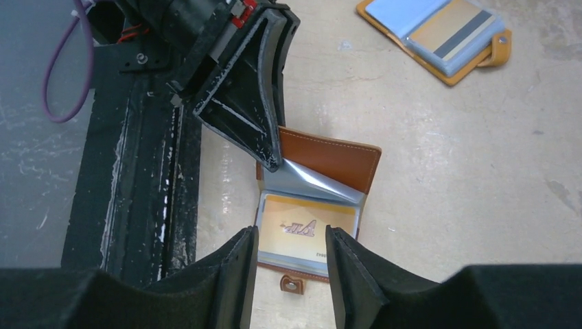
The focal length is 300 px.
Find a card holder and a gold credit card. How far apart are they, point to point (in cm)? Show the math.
Card holder: pixel (313, 192), depth ≈ 26.9 cm
Gold credit card: pixel (296, 218), depth ≈ 28.8 cm
Offset across the image ≈ 3.2 cm
Depth offset = 28.8 - 26.9 = 1.9 cm
Distance = sqrt(offset across the image^2 + depth offset^2) = sqrt(3.2^2 + 1.9^2) = 3.7 cm
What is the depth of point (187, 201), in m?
0.33
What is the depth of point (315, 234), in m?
0.28
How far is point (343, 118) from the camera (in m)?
0.34
